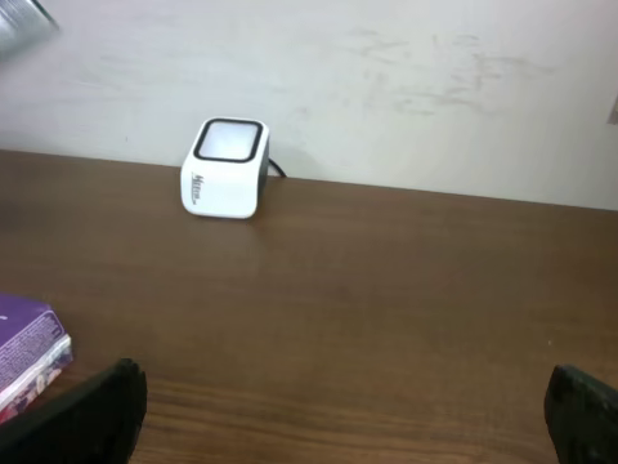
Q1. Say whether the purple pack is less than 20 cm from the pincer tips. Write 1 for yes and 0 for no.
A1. 0

